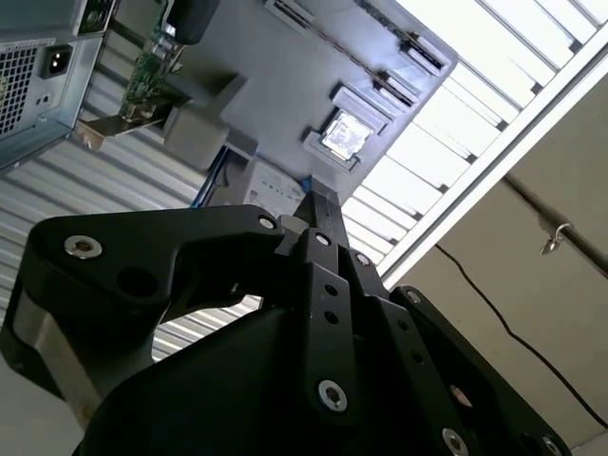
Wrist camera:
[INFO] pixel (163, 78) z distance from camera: 28.8 cm
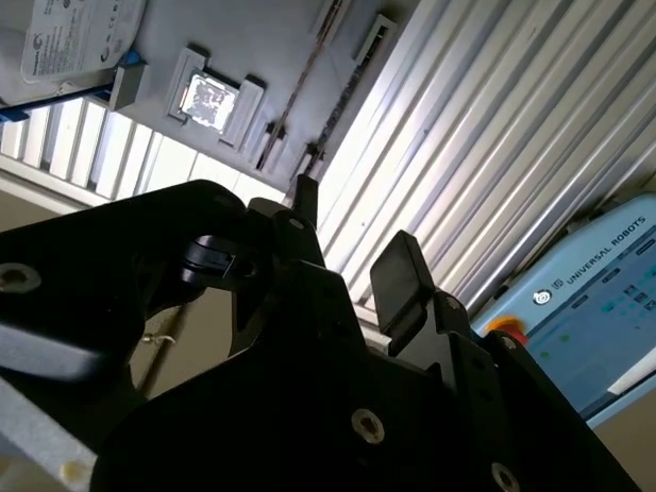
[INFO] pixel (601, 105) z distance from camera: 33.6 cm
